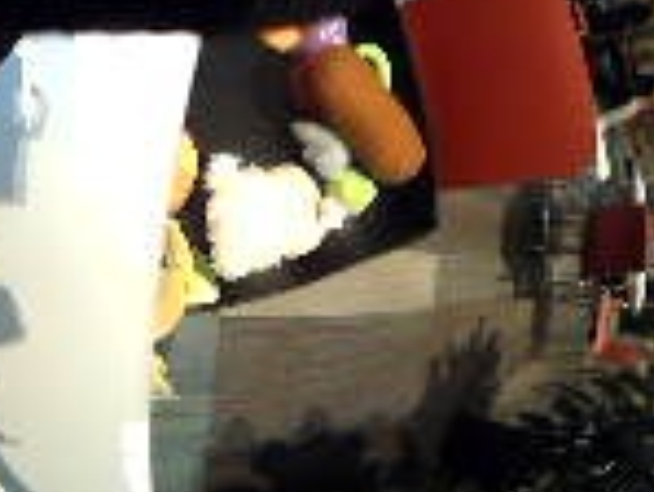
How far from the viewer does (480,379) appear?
205.9 centimetres

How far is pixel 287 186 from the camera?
361 mm

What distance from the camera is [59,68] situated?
0.09 metres

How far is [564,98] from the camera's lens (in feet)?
1.19

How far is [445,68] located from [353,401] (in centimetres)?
131.6

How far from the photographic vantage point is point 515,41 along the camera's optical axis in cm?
39.1

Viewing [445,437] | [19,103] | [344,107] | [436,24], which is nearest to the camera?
[19,103]

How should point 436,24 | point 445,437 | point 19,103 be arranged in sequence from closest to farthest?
point 19,103 < point 436,24 < point 445,437

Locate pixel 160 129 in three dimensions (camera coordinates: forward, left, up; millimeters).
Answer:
(122, 70, 46)

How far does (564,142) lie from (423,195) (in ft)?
0.69

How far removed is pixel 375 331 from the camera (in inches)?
55.45

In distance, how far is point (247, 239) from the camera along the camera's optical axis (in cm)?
35.3

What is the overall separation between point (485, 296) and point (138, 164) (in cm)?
212.4

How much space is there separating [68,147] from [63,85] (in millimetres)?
26

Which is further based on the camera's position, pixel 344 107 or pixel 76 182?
pixel 344 107

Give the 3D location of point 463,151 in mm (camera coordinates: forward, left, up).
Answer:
(489, -217, 139)

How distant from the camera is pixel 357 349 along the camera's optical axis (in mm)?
1365

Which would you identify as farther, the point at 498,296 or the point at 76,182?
the point at 498,296

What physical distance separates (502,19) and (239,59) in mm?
409

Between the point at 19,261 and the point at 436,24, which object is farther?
the point at 436,24

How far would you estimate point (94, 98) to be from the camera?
10.4 centimetres

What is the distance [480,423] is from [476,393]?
22.9 cm

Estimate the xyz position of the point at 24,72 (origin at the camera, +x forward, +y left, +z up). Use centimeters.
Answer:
(8.5, 12.0, 6.0)
